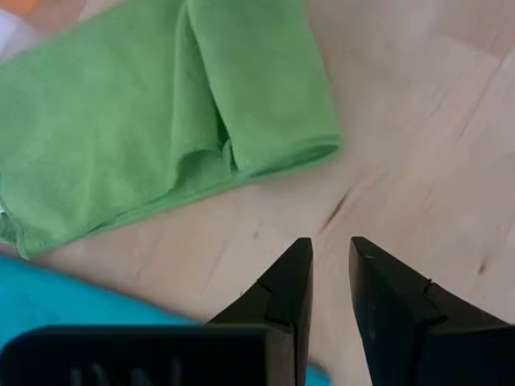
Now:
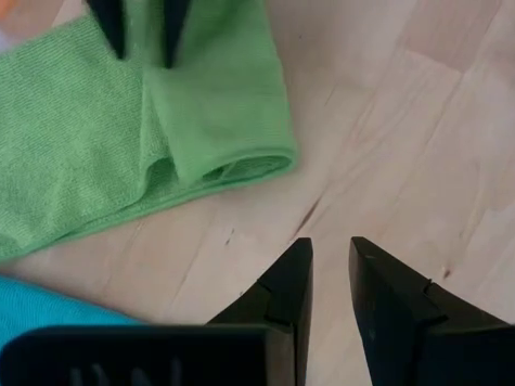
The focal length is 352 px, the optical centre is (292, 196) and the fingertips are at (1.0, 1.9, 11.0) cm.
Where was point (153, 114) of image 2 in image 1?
[184, 106]
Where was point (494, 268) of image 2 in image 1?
out of view
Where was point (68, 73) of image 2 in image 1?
[97, 66]
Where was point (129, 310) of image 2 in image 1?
[160, 302]
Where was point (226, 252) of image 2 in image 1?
[254, 244]
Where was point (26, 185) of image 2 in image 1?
[58, 178]
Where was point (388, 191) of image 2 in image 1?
[421, 184]
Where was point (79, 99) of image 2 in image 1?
[108, 92]
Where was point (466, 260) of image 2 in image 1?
[503, 256]
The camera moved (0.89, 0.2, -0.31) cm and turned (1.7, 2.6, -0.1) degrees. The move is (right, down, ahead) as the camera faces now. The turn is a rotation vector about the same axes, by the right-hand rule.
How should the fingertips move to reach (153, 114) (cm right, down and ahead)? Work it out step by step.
In image 1: (184, 106)
Lens distortion: small, but the parallax is too slight for a reliable depth
Depth ≈ 22.7 cm
Right of the camera = (x − centre x) × depth / focal length = (153 − 292) × 22.7 / 352 = -9.0 cm
Down from the camera = (y − centre y) × depth / focal length = (114 − 196) × 22.7 / 352 = -5.3 cm
Offset = (right, down, depth) − fingertips = (-9.0, -5.3, 22.7) − (1.0, 1.9, 11.0) = (-10.0, -7.2, 11.7) cm
Between the fingers? no
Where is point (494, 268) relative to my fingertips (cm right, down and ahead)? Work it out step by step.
In image 1: out of view, so can't triangulate
Depth ≈ 20.6 cm
Right of the camera ≈ 12.0 cm
Down from the camera ≈ 4.2 cm
Offset = (right, down, depth) − fingertips = (12.0, 4.2, 20.6) − (1.0, 1.9, 11.0) = (11.0, 2.3, 9.6) cm
Between the fingers? no
